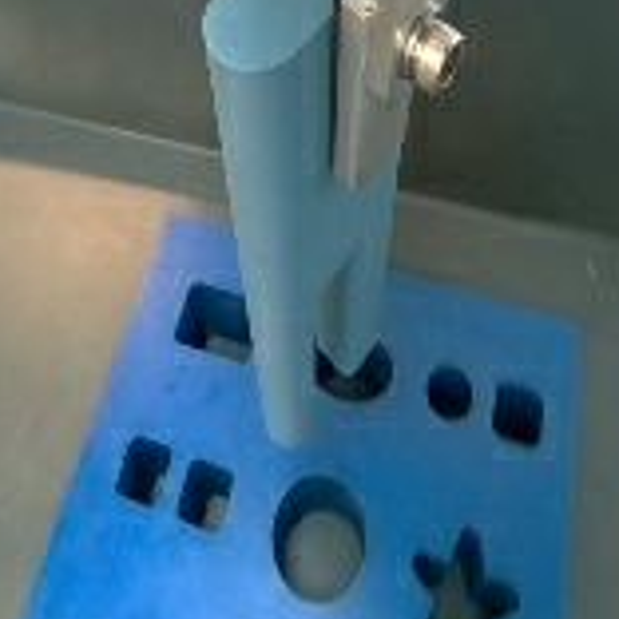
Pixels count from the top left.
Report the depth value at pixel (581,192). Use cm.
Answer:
About 37.6 centimetres.
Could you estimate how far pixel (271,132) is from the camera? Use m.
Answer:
The camera is 0.124 metres from pixel (271,132).
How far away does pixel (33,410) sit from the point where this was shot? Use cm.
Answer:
Roughly 37.2 centimetres.
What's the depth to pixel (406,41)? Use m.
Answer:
Maybe 0.114 metres.
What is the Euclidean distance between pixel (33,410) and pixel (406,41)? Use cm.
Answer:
That's roughly 32.8 centimetres.
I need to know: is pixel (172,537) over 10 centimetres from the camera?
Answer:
yes
